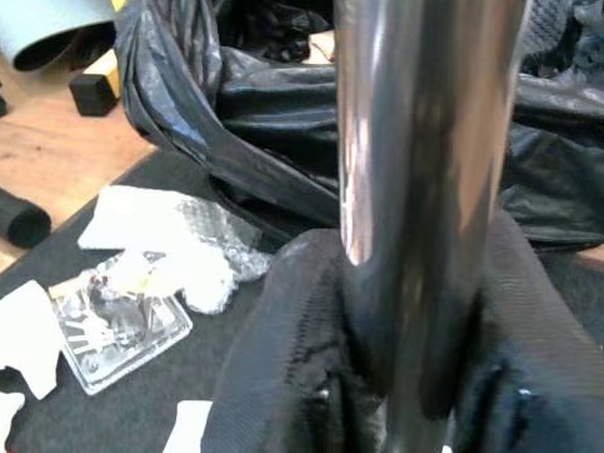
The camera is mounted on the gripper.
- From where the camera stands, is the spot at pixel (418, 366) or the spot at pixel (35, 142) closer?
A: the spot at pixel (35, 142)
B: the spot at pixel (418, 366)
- B
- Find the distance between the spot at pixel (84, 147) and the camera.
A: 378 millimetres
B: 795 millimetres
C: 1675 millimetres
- B
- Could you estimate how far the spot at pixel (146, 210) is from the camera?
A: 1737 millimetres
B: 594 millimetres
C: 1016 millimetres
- B
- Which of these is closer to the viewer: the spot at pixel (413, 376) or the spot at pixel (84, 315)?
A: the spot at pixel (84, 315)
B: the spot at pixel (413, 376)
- B
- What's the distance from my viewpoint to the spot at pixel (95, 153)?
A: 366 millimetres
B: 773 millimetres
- B
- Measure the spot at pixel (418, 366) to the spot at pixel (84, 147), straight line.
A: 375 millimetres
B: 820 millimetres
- B
